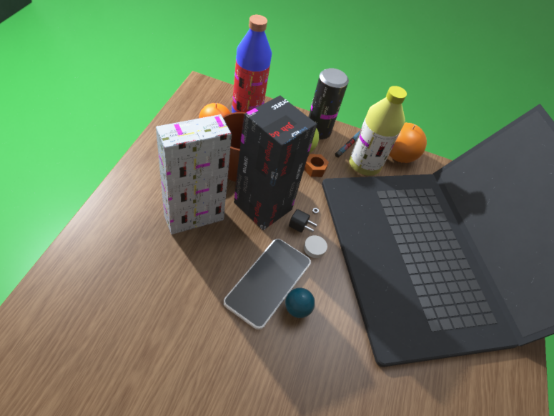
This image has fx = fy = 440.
When the box at (x=271, y=160) and the laptop at (x=457, y=247) are compared by distance to the camera, the closer is the box.
Between the ball at (x=299, y=302) and pixel (x=7, y=277), the greater distance from the camera belongs to pixel (x=7, y=277).
The camera's distance to the bottle at (x=379, y=133) comes out to 0.749m.
The extra depth of pixel (x=446, y=206) over pixel (x=171, y=244) is 0.118m.
Pixel (x=454, y=322) appears at a camera distance of 0.657m.
From where the picture was taken, pixel (x=252, y=121) is about 0.585m away.
Of pixel (x=204, y=0) and pixel (x=516, y=257), the one sitting further away is pixel (x=204, y=0).
distance from the laptop at (x=457, y=247) to the bottle at (x=379, y=133) is roughly 0.234m
